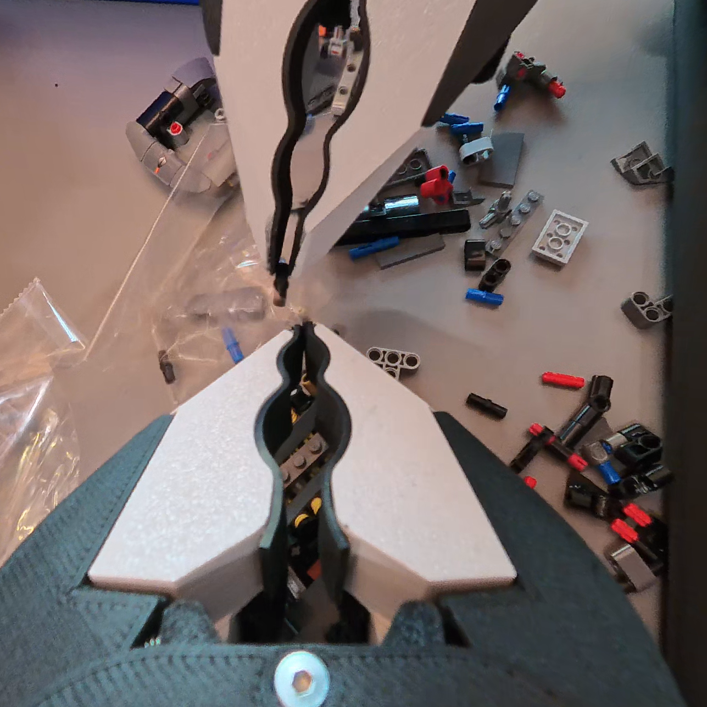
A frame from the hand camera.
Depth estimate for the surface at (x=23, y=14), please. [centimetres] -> 29.4 cm from the camera.
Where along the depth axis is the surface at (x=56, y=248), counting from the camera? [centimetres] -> Close to 22.9 cm.
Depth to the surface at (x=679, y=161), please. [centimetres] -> Maybe 22.2 cm.
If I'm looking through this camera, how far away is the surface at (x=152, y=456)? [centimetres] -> Roughly 7.9 cm from the viewpoint.
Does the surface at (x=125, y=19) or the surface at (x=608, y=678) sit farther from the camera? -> The surface at (x=125, y=19), by depth.
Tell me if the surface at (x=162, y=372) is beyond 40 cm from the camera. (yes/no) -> no
